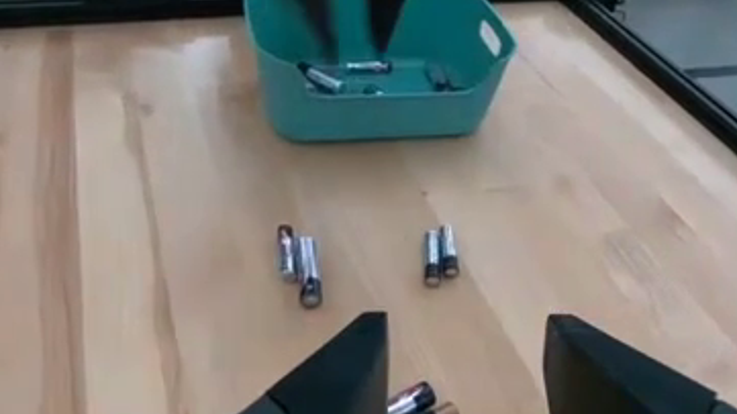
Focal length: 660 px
Projected onto the approach axis, the distance from the fingertips to the small battery at 433,235 comes to 319 mm.
